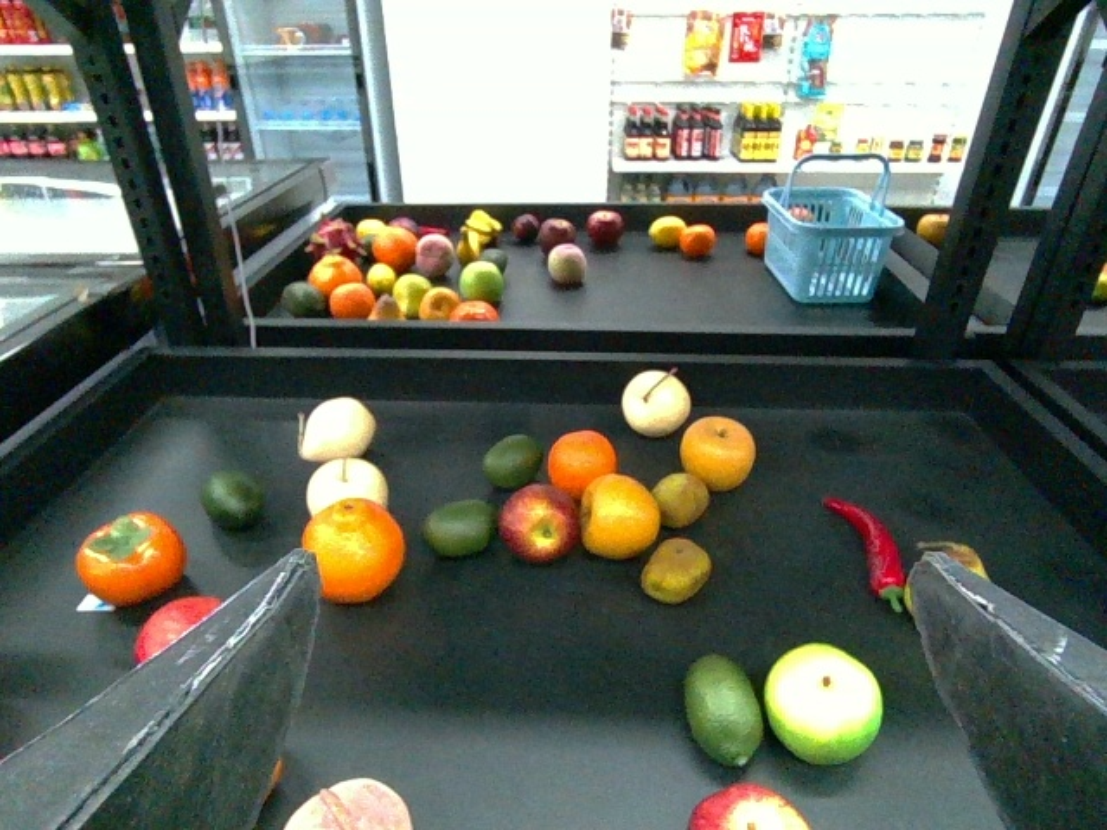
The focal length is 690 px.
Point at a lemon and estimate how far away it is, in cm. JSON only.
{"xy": [666, 229], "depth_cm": 161.8}
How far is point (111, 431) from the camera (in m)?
0.897
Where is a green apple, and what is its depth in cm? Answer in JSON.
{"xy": [824, 704], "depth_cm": 50.4}
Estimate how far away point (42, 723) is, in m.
0.556
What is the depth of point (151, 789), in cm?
6.5
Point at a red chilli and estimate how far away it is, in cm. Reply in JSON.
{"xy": [886, 566], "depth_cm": 67.5}
